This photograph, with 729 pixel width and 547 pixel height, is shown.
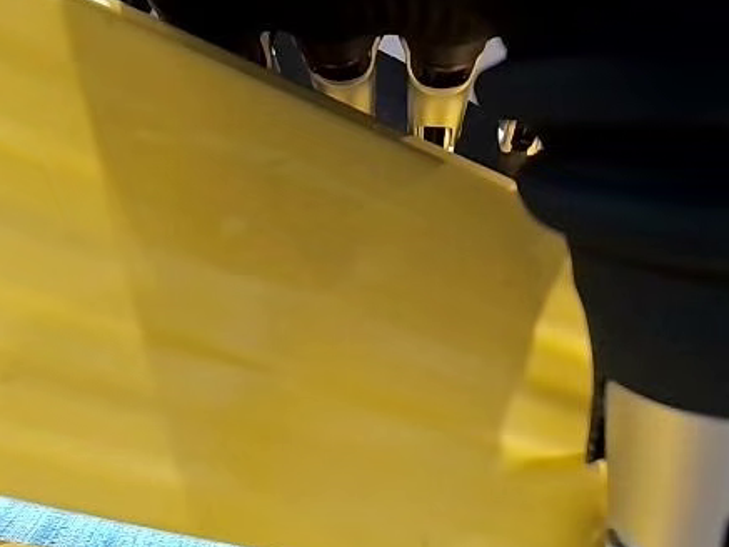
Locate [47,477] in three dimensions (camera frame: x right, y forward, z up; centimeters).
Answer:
(-5.2, 8.3, -3.3)

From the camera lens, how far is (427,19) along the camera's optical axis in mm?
70

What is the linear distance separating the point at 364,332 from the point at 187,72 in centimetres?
4.8

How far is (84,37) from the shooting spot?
7.8 cm

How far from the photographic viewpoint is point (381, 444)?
0.092 m

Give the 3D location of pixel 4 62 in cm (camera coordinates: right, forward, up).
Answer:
(-5.0, 7.7, 2.9)

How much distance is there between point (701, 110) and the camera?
0.153 feet

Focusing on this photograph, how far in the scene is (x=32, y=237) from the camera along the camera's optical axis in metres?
0.080

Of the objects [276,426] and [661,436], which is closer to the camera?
[661,436]

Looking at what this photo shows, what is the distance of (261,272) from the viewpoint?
85mm

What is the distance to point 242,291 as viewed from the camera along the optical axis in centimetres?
8.5

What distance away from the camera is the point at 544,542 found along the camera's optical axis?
3.93 inches

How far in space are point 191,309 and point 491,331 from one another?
0.052 m

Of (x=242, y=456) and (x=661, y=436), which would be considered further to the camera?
(x=242, y=456)

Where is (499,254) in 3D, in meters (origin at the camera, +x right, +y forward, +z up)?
(0.024, 0.091, 0.003)

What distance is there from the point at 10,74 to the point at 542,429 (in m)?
0.103

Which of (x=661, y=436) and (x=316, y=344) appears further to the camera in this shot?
(x=316, y=344)

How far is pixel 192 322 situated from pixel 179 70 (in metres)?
0.037

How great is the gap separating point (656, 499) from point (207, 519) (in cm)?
7.1

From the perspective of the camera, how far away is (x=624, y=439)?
0.221ft
